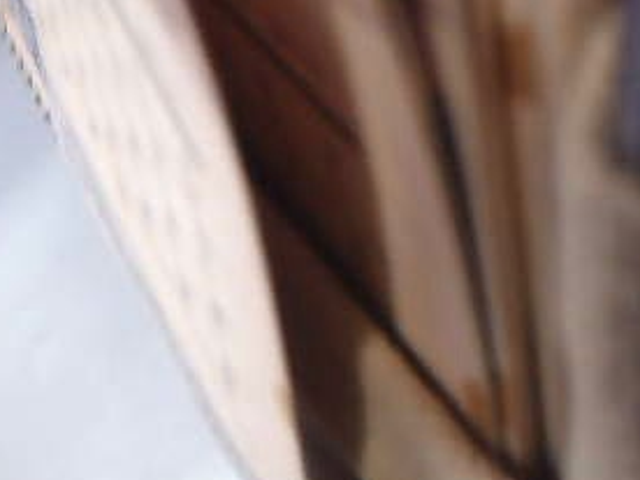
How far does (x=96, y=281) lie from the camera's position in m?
0.224

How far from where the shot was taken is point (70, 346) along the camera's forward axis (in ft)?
0.714

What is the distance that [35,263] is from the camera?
0.238m

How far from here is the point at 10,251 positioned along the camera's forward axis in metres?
0.246

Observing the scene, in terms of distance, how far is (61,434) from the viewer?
0.675ft

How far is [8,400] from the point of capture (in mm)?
219

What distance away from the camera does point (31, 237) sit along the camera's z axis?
24.4 cm

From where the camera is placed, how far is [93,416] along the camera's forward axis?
8.02 inches

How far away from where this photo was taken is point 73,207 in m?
0.242
